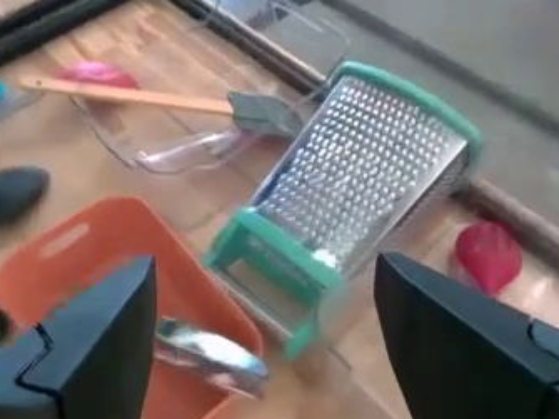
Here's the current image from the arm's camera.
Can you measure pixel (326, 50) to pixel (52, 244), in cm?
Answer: Around 167.5 centimetres, point to point.
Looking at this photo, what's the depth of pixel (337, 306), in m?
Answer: Looks like 0.442 metres.
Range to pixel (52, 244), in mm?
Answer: Pixel (52, 244) sits about 447 millimetres away.
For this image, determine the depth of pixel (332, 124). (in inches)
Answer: 19.0 inches, roughly.
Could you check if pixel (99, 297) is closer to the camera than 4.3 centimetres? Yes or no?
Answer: no
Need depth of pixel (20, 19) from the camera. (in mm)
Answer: Looks like 700 millimetres.
